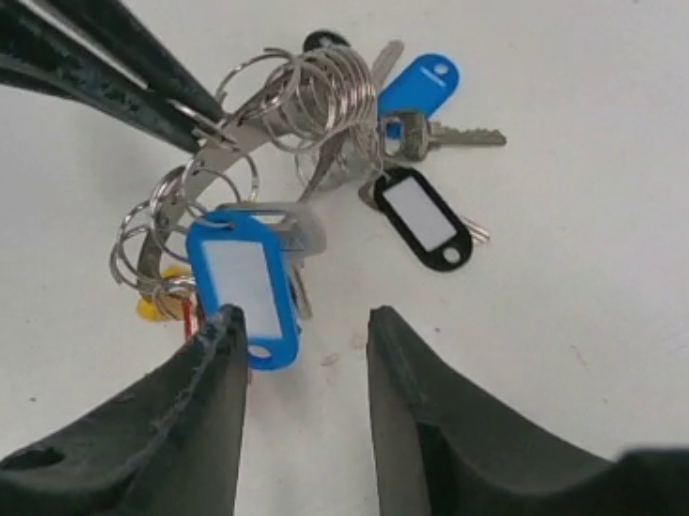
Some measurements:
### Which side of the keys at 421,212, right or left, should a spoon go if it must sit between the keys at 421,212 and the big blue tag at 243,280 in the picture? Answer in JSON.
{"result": "left"}

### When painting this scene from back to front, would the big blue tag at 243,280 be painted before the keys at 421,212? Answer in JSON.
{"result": "no"}

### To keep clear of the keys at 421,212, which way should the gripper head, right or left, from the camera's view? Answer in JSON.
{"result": "left"}

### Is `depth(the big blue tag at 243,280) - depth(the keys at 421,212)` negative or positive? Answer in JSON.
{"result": "negative"}

